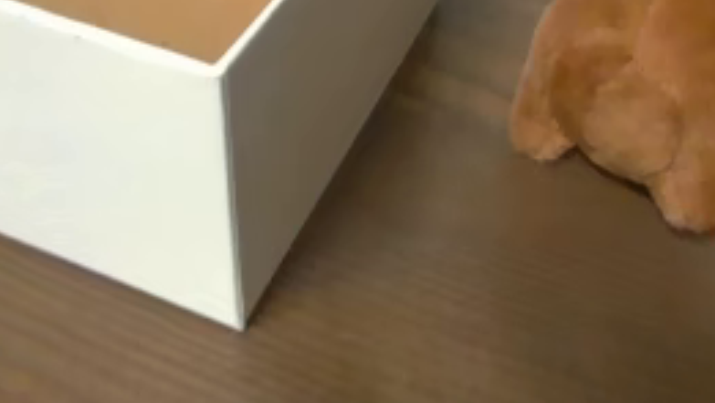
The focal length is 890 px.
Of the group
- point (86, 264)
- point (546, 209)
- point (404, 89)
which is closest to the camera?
point (86, 264)

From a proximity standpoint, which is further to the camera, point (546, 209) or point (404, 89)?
point (404, 89)

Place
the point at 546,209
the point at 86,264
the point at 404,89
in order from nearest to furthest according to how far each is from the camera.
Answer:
1. the point at 86,264
2. the point at 546,209
3. the point at 404,89

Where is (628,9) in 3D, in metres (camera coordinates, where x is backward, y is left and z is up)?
(-0.270, -0.085, 0.060)

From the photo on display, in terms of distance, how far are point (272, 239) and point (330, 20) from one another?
0.219 feet

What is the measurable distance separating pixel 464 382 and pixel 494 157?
92 millimetres

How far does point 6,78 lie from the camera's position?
0.223 m

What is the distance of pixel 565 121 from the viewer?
11.83 inches

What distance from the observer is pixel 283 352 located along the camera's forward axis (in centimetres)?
26.6

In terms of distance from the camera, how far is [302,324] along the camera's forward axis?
273 millimetres

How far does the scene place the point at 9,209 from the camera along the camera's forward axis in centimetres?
27.3

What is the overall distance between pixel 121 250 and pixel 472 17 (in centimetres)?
18.7

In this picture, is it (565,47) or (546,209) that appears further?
(546,209)

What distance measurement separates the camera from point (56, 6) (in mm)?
363

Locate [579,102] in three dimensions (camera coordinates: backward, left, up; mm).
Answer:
(-289, -73, 33)

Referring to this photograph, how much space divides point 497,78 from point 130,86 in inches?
7.16

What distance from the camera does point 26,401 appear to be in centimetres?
25.3

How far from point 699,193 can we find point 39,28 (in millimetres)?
203

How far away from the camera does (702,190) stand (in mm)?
282

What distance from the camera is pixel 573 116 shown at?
0.296 m

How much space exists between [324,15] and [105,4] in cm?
15.8

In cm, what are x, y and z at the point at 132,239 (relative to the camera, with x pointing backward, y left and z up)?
(-25.5, 6.3, -1.0)
